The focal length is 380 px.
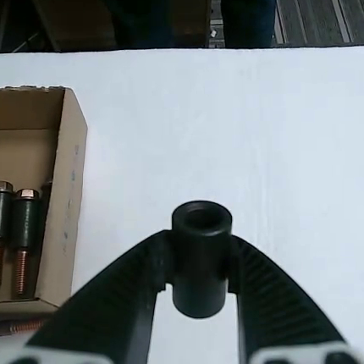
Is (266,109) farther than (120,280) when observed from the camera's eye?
Yes

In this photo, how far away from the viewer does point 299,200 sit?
303 mm

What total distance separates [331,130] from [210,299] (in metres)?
0.24

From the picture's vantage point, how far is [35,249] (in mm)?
288

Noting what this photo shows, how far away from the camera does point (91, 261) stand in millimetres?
287

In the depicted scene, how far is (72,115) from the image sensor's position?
0.975 feet

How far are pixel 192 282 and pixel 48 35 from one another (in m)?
1.36

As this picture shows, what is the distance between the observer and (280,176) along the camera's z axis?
0.31 m

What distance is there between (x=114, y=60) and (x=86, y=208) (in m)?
0.15

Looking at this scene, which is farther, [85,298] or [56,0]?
[56,0]

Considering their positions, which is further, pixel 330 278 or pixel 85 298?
pixel 330 278

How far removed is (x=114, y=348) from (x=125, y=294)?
21mm

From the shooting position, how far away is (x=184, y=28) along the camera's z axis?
1.36m

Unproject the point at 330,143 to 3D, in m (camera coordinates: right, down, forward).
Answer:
(0.129, -0.034, 0.325)

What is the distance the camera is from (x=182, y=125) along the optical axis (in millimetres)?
339

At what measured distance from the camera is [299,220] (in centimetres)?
29.5

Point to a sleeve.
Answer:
(200,226)

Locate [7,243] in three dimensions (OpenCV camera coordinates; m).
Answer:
(-0.127, 0.045, 0.291)
